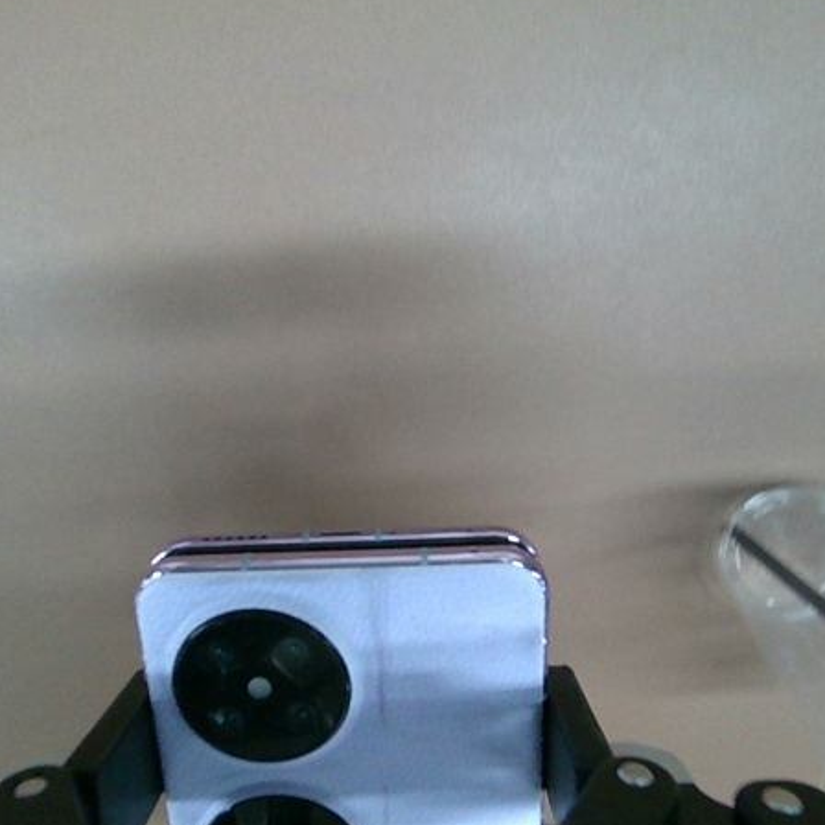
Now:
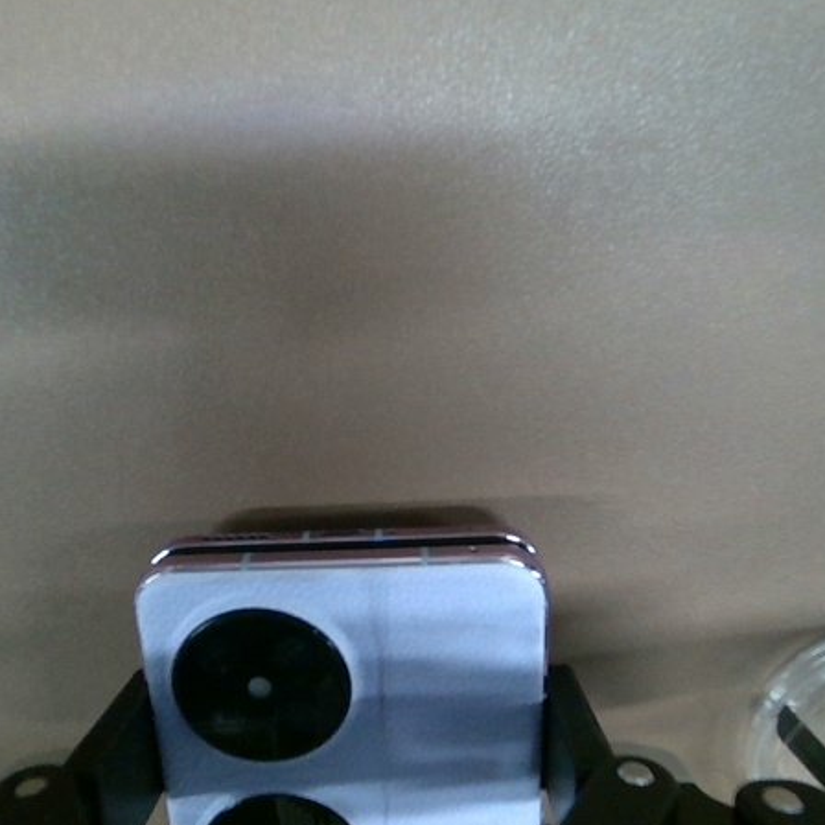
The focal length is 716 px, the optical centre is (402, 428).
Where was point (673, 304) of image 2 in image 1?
[680, 310]
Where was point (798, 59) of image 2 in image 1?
[736, 202]
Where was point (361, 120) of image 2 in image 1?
[540, 226]
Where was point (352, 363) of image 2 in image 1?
[528, 334]
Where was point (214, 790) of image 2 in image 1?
moved
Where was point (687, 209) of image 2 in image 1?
[687, 266]
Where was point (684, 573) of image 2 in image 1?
[687, 446]
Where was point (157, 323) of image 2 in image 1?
[440, 313]
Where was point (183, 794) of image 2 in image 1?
moved
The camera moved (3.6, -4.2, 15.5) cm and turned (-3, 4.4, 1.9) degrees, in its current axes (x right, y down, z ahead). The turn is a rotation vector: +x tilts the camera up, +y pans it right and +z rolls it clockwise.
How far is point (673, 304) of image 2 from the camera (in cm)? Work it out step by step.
Match in image 1: (680, 310)
Lens distortion: small
Corrected for the turn = (680, 310) rotated by (3, -4.4, -1.9) degrees = (616, 267)
Shift in x = 616 − 673 = -57 px
Pixels from centre = 616 − 402 = 214 px
Depth = (focal length × move right − pixels from centre × move ahead) ÷ shift = (716 × 3.6 − 214 × 15.5) ÷ (-57) = (2577.6 − 3317) ÷ (-57) = -739.4 ÷ (-57) = 13.0 cm
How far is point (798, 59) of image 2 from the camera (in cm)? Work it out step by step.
Match in image 1: (736, 202)
Lens distortion: small
Corrected for the turn = (736, 202) rotated by (3, -4.4, -1.9) degrees = (669, 158)
Shift in x = 669 − 798 = -129 px
Pixels from centre = 669 − 402 = 267 px
Depth = (focal length × move right − pixels from centre × move ahead) ÷ shift = (716 × 3.6 − 267 × 15.5) ÷ (-129) = (2577.6 − 4138.5) ÷ (-129) = -1560.9 ÷ (-129) = 12.1 cm
